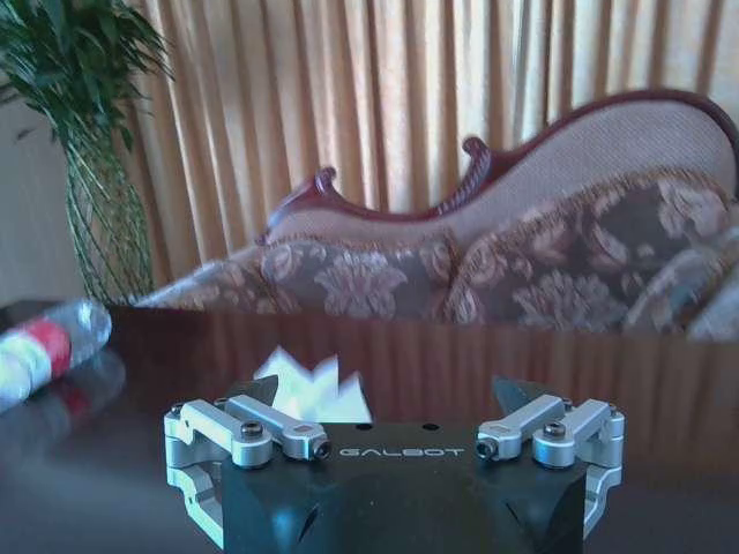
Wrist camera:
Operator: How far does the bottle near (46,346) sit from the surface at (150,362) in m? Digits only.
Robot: 0.10
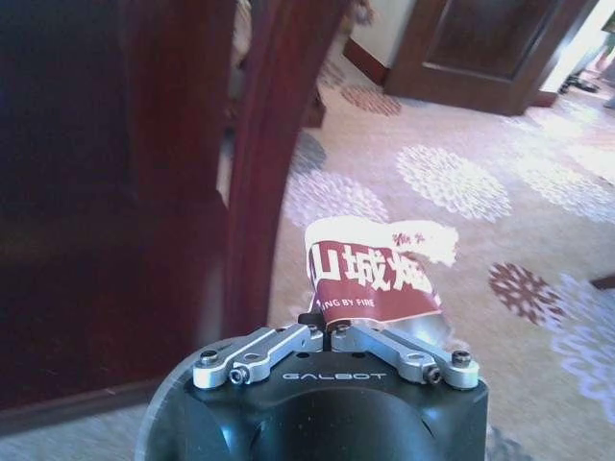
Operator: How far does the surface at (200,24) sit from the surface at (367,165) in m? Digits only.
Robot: 0.80
